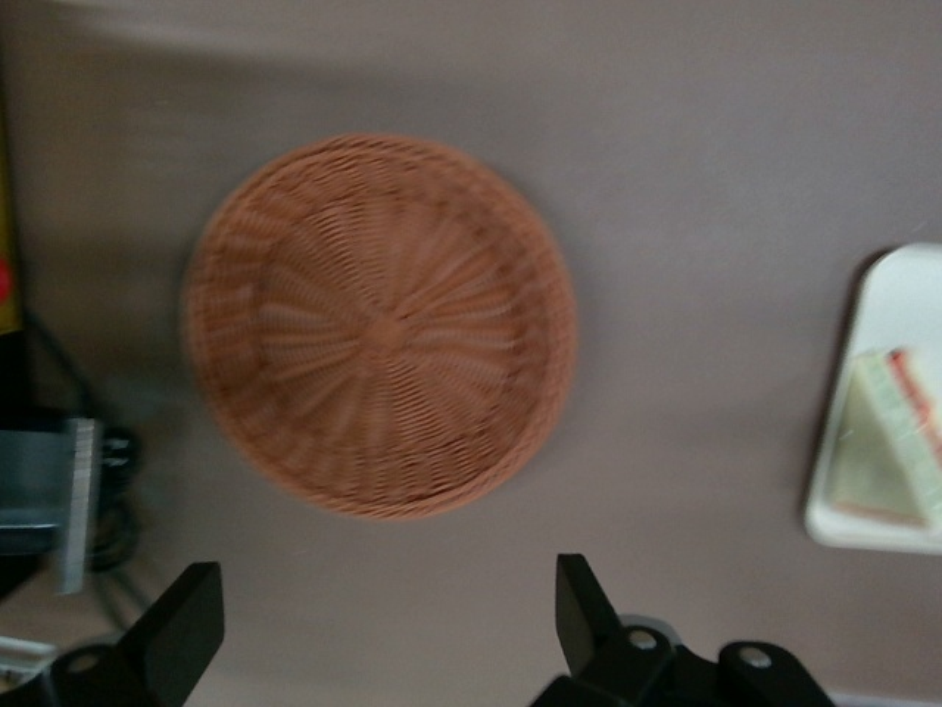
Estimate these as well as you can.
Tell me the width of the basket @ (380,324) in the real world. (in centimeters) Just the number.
29.0
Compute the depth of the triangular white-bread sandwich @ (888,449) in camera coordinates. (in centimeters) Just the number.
48.6
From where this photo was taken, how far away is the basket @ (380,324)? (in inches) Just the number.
18.5
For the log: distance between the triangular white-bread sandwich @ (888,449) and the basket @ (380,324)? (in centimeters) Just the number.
44.5
